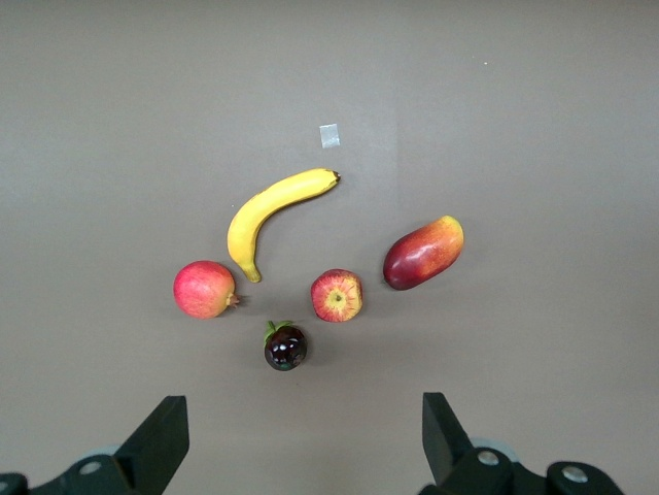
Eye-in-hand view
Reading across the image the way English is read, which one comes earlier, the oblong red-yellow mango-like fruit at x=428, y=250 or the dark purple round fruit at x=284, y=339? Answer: the dark purple round fruit
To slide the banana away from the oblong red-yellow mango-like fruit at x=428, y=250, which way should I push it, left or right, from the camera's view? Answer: left
